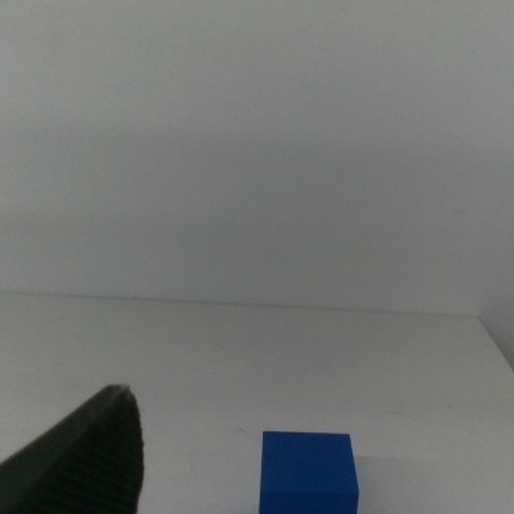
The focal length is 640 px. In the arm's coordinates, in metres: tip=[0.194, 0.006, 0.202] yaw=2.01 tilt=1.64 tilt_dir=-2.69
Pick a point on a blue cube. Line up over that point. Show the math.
Blue cube: at (307, 471)
Going straight down, the gripper lands: below the image
Offset right in the image ≈ 0.004 m
Offset up in the image ≈ 0.188 m
Image right, in the arm's axes = (cos(yaw), sin(yaw)) = (cos(2.01), sin(2.01)) = (-0.425, 0.905)
Image up, in the arm's axes = (-sin(yaw), cos(yaw)) = (-0.905, -0.425)
Move = offset right × image right + offset up × image up = 0.004 × (-0.425, 0.905) + 0.188 × (-0.905, -0.425) = (-0.172, -0.076) m
Goal = tip + move = (0.194, 0.006) + (-0.172, -0.076) = (0.022, -0.070) m
Length of the move = √((-0.172)² + (-0.076)²) = 0.188 m
Lined up before moving (within 0.02 m)? 0.188 ≥ 0.02, so no
